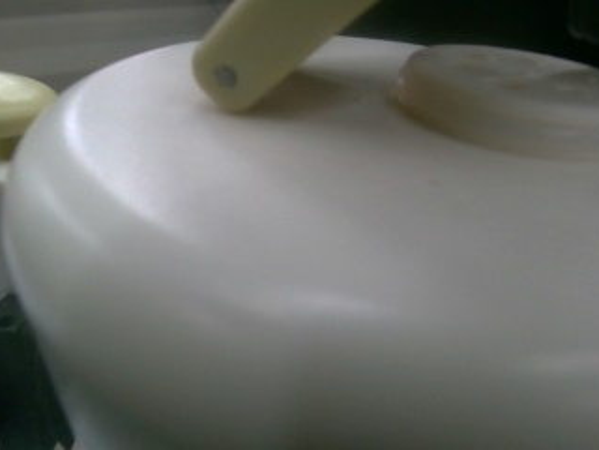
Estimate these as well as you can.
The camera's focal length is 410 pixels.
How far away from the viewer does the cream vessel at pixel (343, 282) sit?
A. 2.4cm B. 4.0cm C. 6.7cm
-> B
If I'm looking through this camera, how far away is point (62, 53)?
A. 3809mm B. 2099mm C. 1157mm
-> C
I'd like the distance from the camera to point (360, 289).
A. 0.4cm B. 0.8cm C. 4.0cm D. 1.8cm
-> C
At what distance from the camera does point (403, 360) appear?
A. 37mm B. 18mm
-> A
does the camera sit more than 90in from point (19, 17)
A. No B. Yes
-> A
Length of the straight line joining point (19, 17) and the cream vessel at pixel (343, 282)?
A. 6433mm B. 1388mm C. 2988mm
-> B
